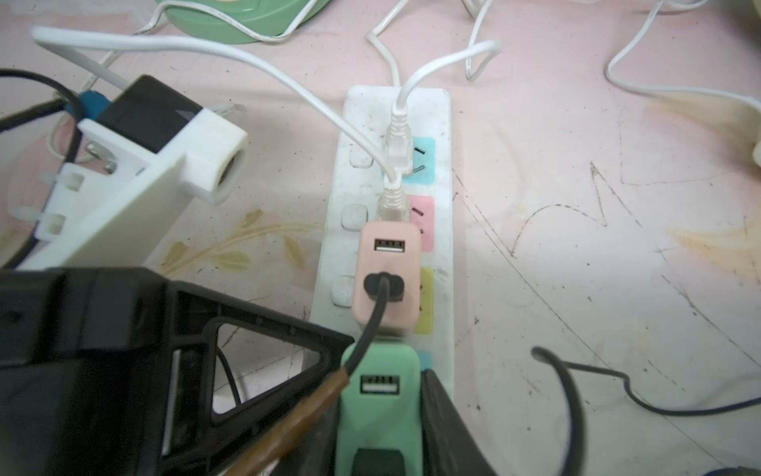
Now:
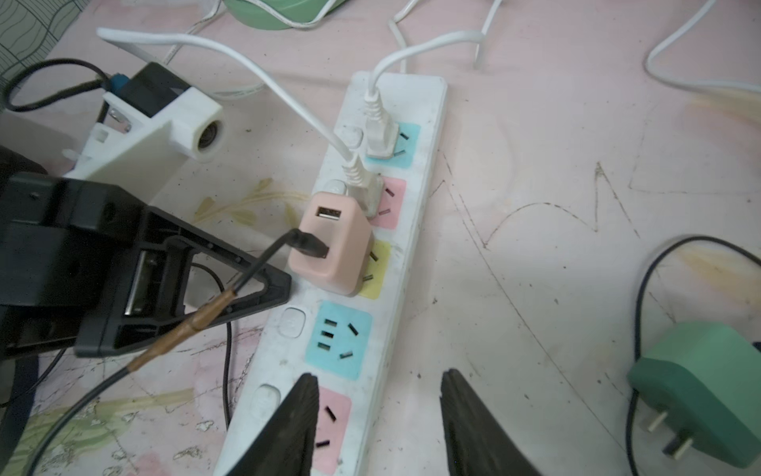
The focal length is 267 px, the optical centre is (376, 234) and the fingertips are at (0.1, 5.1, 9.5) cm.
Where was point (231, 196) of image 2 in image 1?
[210, 237]
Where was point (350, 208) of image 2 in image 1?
[415, 235]
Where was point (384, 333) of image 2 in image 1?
[448, 371]
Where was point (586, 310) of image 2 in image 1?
[616, 302]
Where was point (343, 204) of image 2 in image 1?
[406, 233]
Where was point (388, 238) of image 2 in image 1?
[428, 262]
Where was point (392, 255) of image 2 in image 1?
[437, 280]
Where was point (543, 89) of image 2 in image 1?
[529, 98]
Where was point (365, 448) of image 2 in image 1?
out of view
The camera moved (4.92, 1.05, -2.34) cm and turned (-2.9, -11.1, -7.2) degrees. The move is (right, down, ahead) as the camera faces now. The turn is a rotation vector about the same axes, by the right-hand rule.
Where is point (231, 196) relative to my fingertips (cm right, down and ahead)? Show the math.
Same point in image 1: (210, 237)
Lens distortion: small
Without the rotation = (210, 237) rotated by (2.9, 11.1, 7.2) degrees = (276, 208)
Shift in x = 276 − 231 = 45 px
Pixels from centre = 276 − 376 = -100 px
Depth = (focal length × move right − pixels from centre × move ahead) ÷ shift = (267 × 4.92 − (-100) × (-2.34)) ÷ 45 = (1313.64 − 234) ÷ 45 = 1079.64 ÷ 45 = 24.0 cm
Right of the camera ≈ -13.1 cm
Down from the camera ≈ -3.2 cm
From the fingertips = (right, down, depth) − fingertips = (-13.1, -3.2, 24.0) − (0.1, 5.1, 9.5) = (-13.2, -8.3, 14.5) cm
If I closed now, would that point be between the fingertips? no
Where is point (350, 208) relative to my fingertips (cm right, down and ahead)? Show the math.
Same point in image 1: (415, 235)
Lens distortion: small
Without the rotation = (415, 235) rotated by (2.9, 11.1, 7.2) degrees = (470, 230)
Shift in x = 470 − 350 = 120 px
Pixels from centre = 470 − 376 = 94 px
Depth = (focal length × move right − pixels from centre × move ahead) ÷ shift = (267 × 4.92 − 94 × (-2.34)) ÷ 120 = (1313.64 − (-219.96)) ÷ 120 = 1533.6 ÷ 120 = 12.8 cm
Right of the camera = (x − centre x) × depth ÷ focal length = (350 − 376) × 12.8 ÷ 267 = -1.2 cm
Down from the camera = (y − centre y) × depth ÷ focal length = (208 − 234) × 12.8 ÷ 267 = -1.2 cm
From the fingertips = (right, down, depth) − fingertips = (-1.2, -1.2, 12.8) − (0.1, 5.1, 9.5) = (-1.3, -6.3, 3.3) cm
If I closed now, would that point be between the fingertips? no
